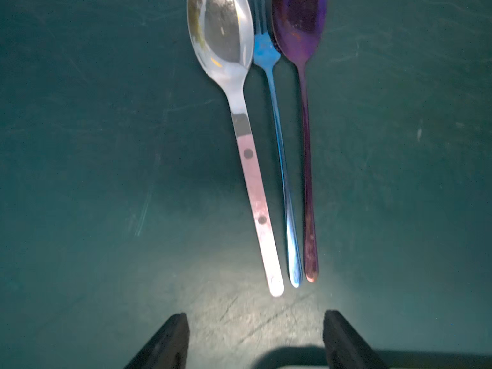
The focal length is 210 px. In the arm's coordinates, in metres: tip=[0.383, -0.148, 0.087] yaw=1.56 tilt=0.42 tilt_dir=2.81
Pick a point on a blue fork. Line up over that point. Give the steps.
Blue fork: pixel (265, 53)
Going straight down, the gripper lands at: (244, 251)
Offset right in the picture ≈ 0.015 m
Offset up in the picture ≈ 0.139 m
Picture right, in the arm's axes = (cos(yaw), sin(yaw)) = (cos(1.56), sin(1.56)) = (0.011, 1.000)
Picture up, in the arm's axes = (-sin(yaw), cos(yaw)) = (-1.000, 0.011)
Move = offset right · picture right + offset up · picture up = 0.015 · (0.011, 1.000) + 0.139 · (-1.000, 0.011) = (-0.139, 0.017) m
Target = tip + move = (0.383, -0.148) + (-0.139, 0.017) = (0.244, -0.131) m
Distance to move = √((-0.139)² + 0.017²) = 0.140 m
Already lined up (within 0.02 m)? 0.140 ≥ 0.02, so no
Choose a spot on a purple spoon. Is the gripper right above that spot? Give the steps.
Purple spoon: pixel (299, 3)
Going straight down, the gripper lands at: (244, 251)
Offset right in the picture ≈ 0.041 m
Offset up in the picture ≈ 0.172 m
Picture right, in the arm's axes = (cos(yaw), sin(yaw)) = (cos(1.56), sin(1.56)) = (0.011, 1.000)
Picture up, in the arm's axes = (-sin(yaw), cos(yaw)) = (-1.000, 0.011)
Move = offset right · picture right + offset up · picture up = 0.041 · (0.011, 1.000) + 0.172 · (-1.000, 0.011) = (-0.172, 0.043) m
Target = tip + move = (0.383, -0.148) + (-0.172, 0.043) = (0.211, -0.105) m
Distance to move = √((-0.172)² + 0.043²) = 0.177 m
Lined up (within 0.02 m)? 0.177 ≥ 0.02, so no
